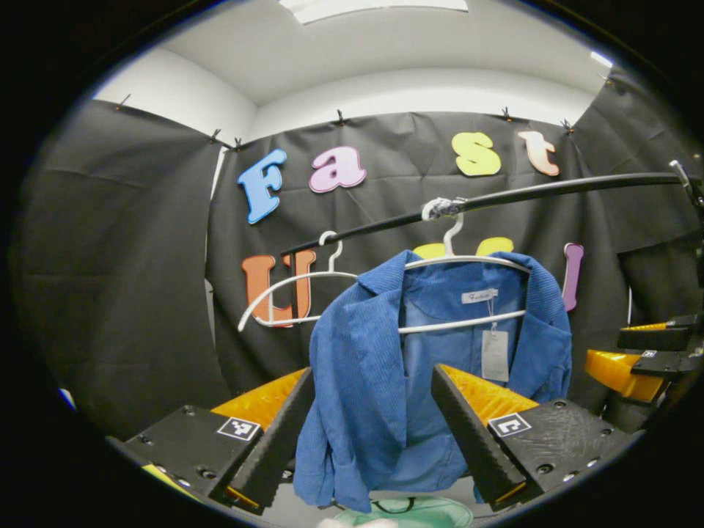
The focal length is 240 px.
Input: Please report the distance between the lens and the surface at [336, 279]. Round it.
Output: around 0.78 m
Input: Which sits closer to the camera, the surface at [413, 303] or the surface at [327, 270], in this frame?
Output: the surface at [413, 303]
Input: In this picture, how far from the camera is the surface at [172, 241]? Round it.
Output: around 0.70 m
